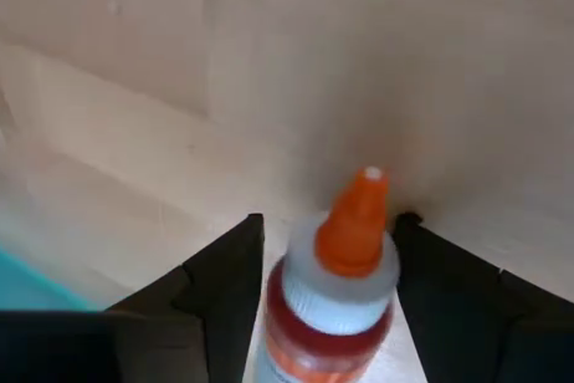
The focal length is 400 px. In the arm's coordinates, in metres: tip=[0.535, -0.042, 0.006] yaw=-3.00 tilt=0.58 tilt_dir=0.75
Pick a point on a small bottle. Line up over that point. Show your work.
Small bottle: pixel (336, 284)
Spot straight below the gripper: (326, 233)
Error right in the picture ≈ 0.010 m
Error up in the picture ≈ 0.009 m, after correcting for the viewing angle (in raw pixels, the point is below the landing spot)
Picture right, in the arm's axes = (cos(yaw), sin(yaw)) = (cos(-3.00), sin(-3.00)) = (-0.990, -0.141)
Picture up, in the arm's axes = (-sin(yaw), cos(yaw)) = (0.141, -0.990)
Move = error right × picture right + error up × picture up = 0.010 × (-0.990, -0.141) + 0.009 × (0.141, -0.990) = (-0.009, -0.010) m
New position = tip + move = (0.535, -0.042) + (-0.009, -0.010) = (0.526, -0.052) m
Distance to move = √((-0.009)² + (-0.010)²) = 0.013 m
Lined up before moving (within 0.02 m)? 0.013 < 0.02, so yes
